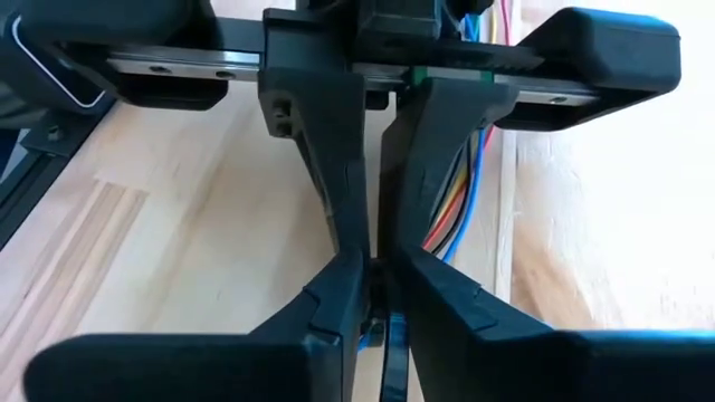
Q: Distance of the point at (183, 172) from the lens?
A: 162mm
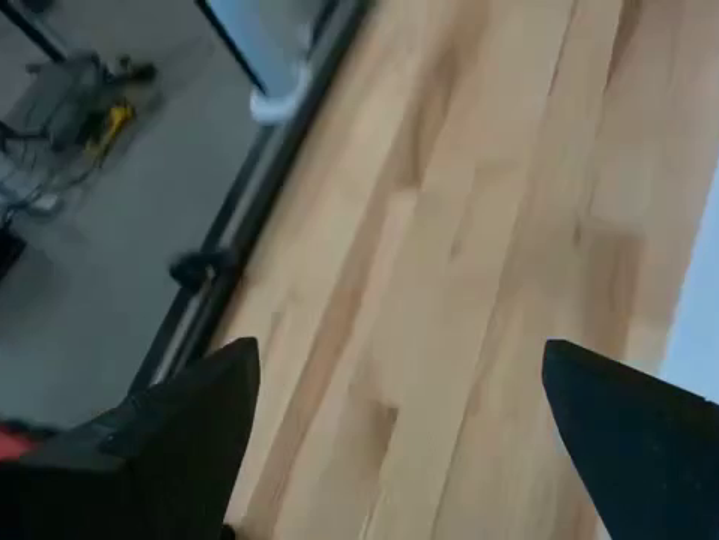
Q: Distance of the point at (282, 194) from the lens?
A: 507mm
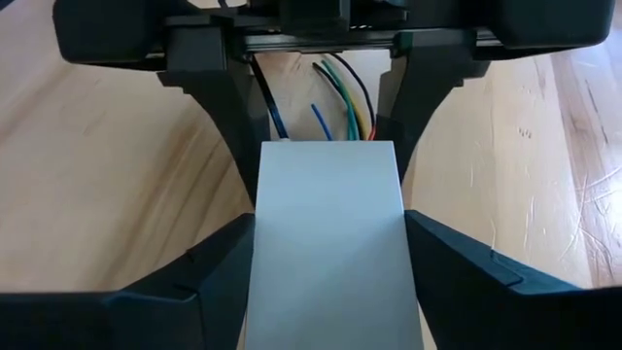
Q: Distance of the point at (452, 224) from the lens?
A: 150mm
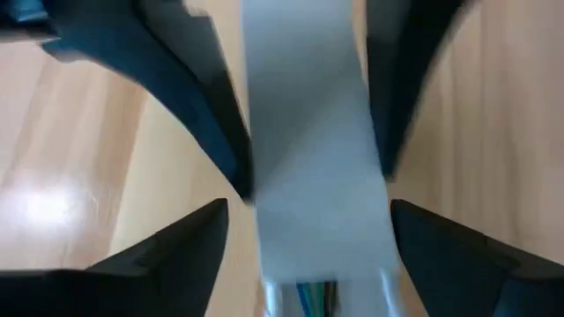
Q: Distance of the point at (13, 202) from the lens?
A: 193mm
